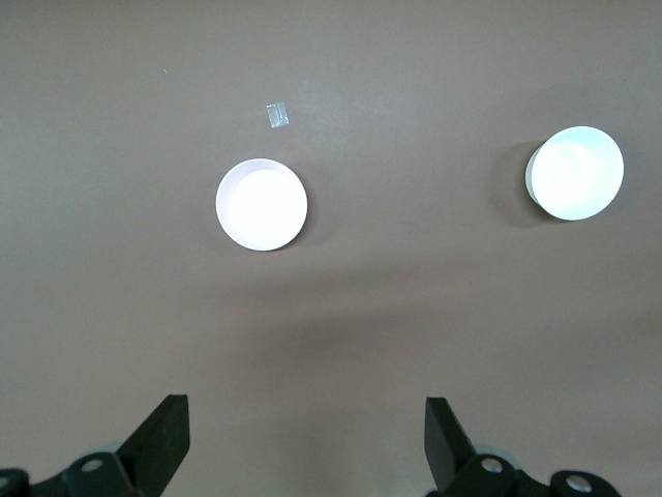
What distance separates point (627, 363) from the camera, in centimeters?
about 59 centimeters

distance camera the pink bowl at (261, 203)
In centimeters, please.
about 56 centimeters

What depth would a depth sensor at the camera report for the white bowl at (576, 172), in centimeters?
about 53 centimeters

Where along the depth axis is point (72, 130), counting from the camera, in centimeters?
about 55 centimeters

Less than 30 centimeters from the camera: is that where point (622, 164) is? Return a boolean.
false

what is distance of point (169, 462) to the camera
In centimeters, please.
about 13 centimeters

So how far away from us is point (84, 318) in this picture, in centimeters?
about 60 centimeters

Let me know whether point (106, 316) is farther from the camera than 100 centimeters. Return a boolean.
false

